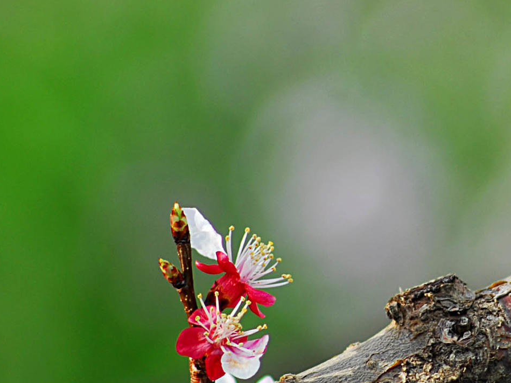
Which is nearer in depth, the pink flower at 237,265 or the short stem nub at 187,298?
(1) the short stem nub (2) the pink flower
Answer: (1) the short stem nub
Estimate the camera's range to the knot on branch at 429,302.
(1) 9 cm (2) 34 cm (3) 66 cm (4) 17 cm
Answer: (4) 17 cm
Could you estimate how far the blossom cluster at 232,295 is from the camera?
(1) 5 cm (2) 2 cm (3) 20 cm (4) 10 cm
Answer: (3) 20 cm
